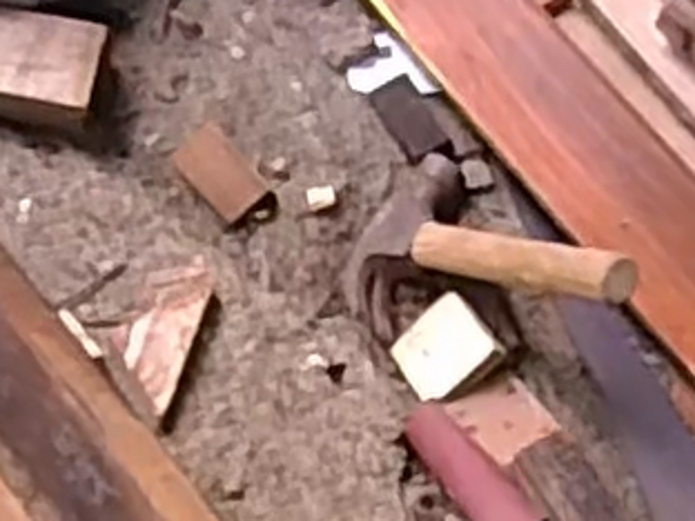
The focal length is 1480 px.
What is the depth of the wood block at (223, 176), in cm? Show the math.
Opposite edges: (185, 136), (260, 218)
Real size across the view ≈ 7.2 cm
Apparent size = √((260 - 185)² + (218 - 136)²) = 111 px
Distance from the camera = focal length · real size / apparent size = 1480 · 7.2 / 111 = 96.0 cm
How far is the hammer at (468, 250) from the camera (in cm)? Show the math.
Opposite edges: (348, 306), (628, 259)
Real size across the view ≈ 16.9 cm
Apparent size = √((628 - 348)² + (306 - 259)²) = 284 px
Distance from the camera = focal length · real size / apparent size = 1480 · 16.9 / 284 = 88.1 cm
